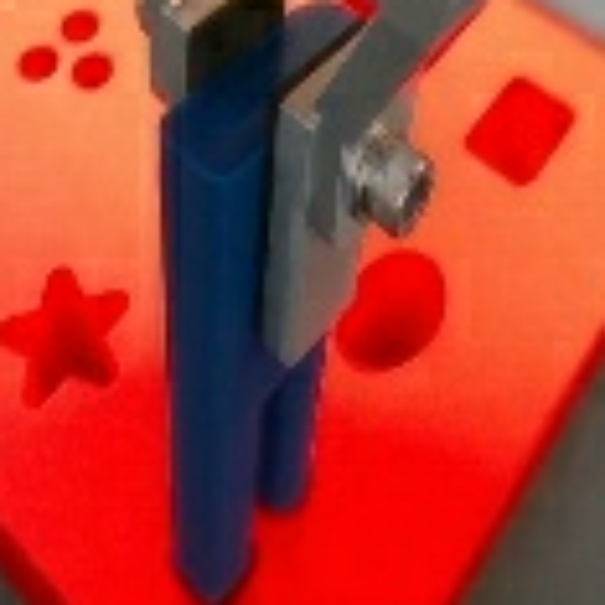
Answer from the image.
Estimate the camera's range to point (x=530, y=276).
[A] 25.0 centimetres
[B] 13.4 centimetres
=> A
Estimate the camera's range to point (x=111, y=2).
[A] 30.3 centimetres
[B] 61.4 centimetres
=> A
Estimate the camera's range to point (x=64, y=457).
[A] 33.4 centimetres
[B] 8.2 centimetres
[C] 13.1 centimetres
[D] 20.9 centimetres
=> D
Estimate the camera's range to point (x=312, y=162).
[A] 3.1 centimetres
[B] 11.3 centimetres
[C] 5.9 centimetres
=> B
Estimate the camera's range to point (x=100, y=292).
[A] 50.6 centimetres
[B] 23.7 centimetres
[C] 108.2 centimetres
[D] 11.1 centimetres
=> B
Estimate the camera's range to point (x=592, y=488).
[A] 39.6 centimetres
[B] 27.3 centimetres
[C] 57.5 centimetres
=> B
